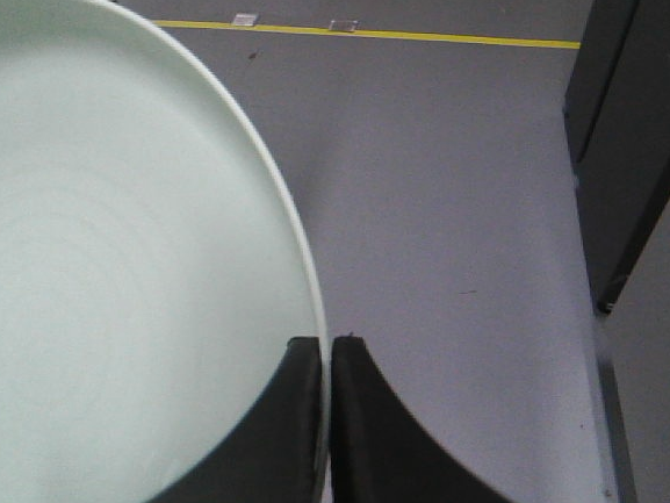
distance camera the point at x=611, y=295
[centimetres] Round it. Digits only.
130
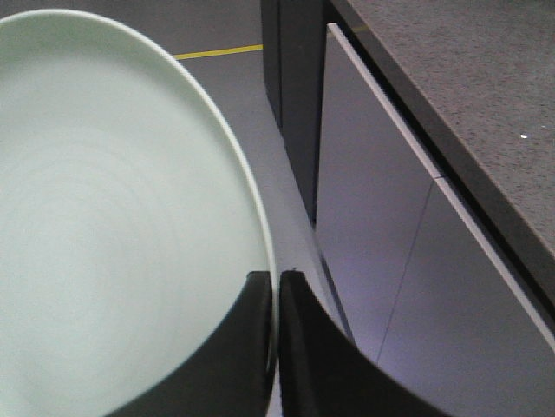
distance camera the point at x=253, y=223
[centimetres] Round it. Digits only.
14
